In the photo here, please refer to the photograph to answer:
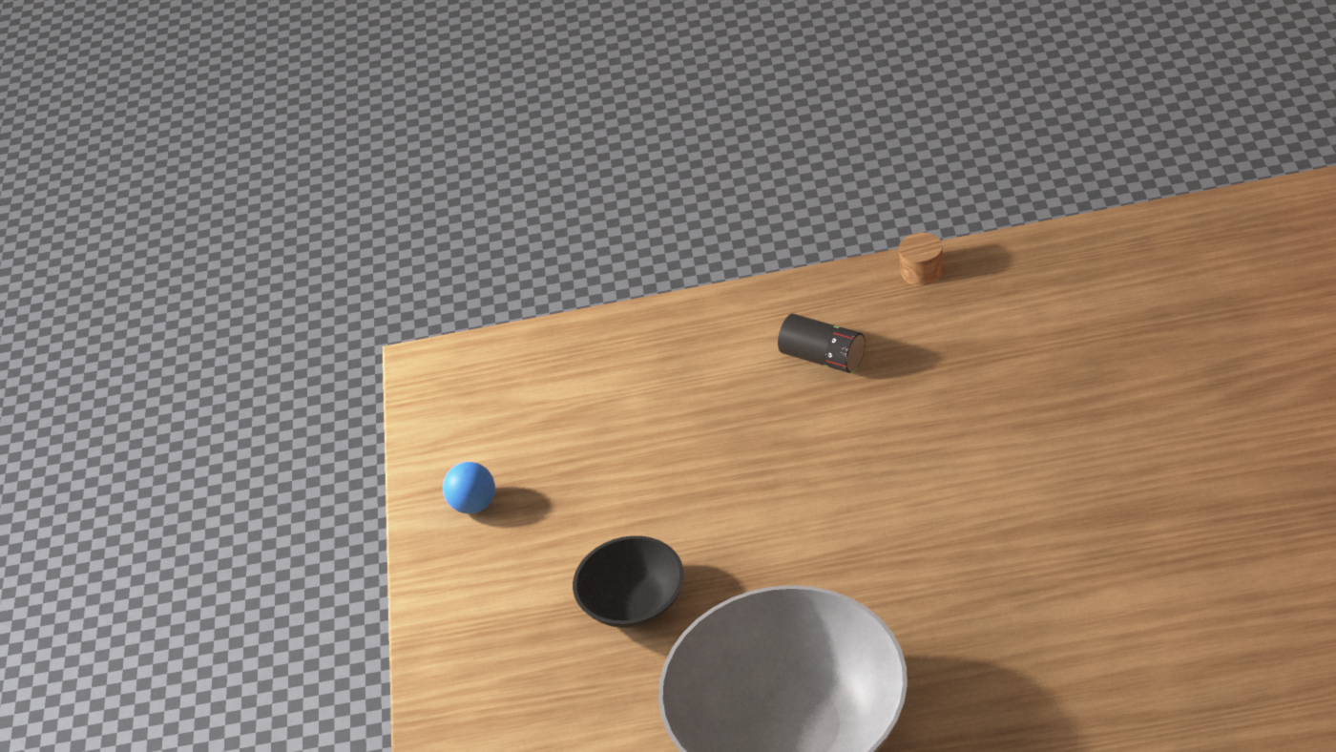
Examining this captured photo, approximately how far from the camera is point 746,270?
3056mm

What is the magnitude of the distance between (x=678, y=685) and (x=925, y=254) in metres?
0.461

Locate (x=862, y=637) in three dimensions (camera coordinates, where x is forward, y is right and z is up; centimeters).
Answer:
(148.9, 13.3, -17.9)

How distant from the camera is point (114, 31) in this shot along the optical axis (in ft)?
12.228

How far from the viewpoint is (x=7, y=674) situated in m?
2.743

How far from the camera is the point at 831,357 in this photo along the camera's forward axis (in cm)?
169.7

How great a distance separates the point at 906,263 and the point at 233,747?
123.0 centimetres

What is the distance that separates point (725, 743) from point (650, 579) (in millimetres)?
161

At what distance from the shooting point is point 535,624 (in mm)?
1583

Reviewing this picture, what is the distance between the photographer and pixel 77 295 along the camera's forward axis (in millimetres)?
3245

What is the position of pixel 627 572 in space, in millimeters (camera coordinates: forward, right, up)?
(1597, -30, -144)

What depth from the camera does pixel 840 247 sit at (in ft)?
10.039

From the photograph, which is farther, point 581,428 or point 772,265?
point 772,265

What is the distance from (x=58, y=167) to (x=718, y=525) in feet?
7.082

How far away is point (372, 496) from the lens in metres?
2.861

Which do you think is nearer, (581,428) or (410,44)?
(581,428)

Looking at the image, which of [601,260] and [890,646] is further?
[601,260]
